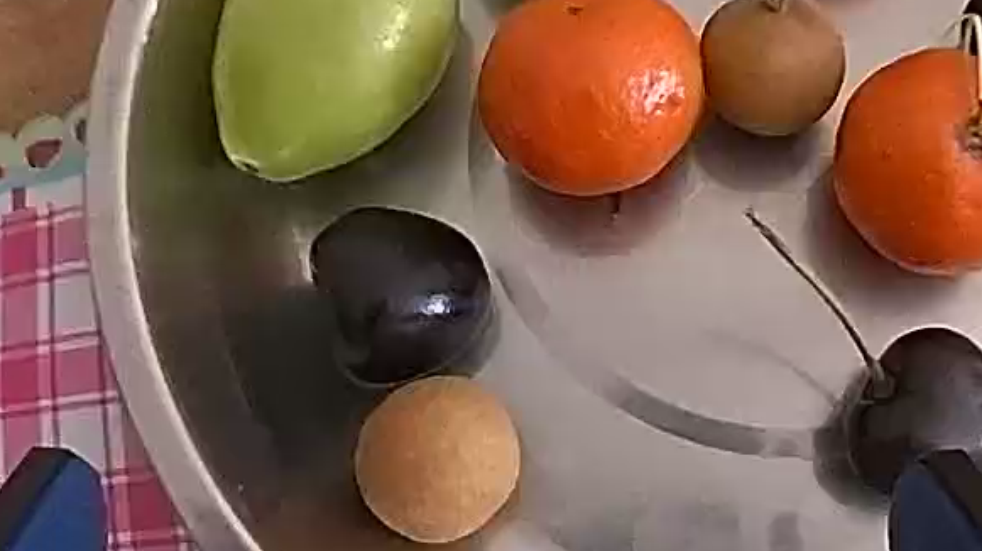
Operator: What distance is the small brown fruit seen at (433, 452) from the camera at?
Robot: The estimated depth of the small brown fruit seen at (433, 452) from the camera is 14.9 centimeters.
Operator: How wide is the small brown fruit seen at (433, 452), for grasping purposes?
Robot: The small brown fruit seen at (433, 452) is roughly 2.5 centimeters across.
